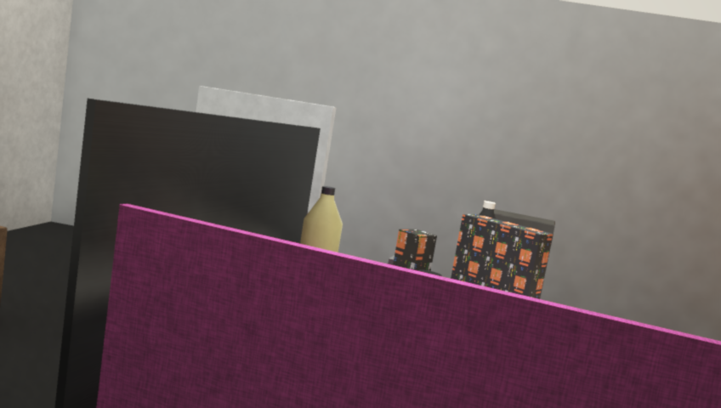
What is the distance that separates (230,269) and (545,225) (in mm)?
1879

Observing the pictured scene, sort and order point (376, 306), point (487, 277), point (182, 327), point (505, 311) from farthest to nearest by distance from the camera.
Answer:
point (487, 277) → point (182, 327) → point (376, 306) → point (505, 311)

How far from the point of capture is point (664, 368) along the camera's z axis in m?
0.839

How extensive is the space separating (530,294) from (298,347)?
1.816ft

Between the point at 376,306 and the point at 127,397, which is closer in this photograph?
the point at 376,306

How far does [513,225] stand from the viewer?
134.6cm

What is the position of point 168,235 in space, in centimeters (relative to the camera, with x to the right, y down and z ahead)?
(-33.9, 5.6, 107.3)

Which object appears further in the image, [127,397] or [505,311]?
[127,397]

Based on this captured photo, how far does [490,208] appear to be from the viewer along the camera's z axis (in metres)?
1.631

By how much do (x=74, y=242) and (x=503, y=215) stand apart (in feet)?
6.310

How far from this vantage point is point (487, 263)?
1.361 metres

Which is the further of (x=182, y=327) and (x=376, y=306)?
(x=182, y=327)

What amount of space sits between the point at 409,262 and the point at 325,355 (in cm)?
65.7

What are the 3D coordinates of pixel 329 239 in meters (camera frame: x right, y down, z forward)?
(-0.068, 0.078, 1.336)

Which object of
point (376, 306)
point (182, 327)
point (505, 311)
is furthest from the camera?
point (182, 327)

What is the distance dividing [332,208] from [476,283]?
1.208ft

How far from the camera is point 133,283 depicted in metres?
1.103

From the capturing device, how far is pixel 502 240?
1.337m

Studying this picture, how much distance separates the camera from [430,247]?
1.635 metres

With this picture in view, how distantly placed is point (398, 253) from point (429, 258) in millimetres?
86

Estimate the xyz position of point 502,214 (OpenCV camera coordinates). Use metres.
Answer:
(0.628, 0.047, 2.677)

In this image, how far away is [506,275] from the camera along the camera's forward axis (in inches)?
52.28

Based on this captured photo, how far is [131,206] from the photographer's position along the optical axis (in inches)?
43.45
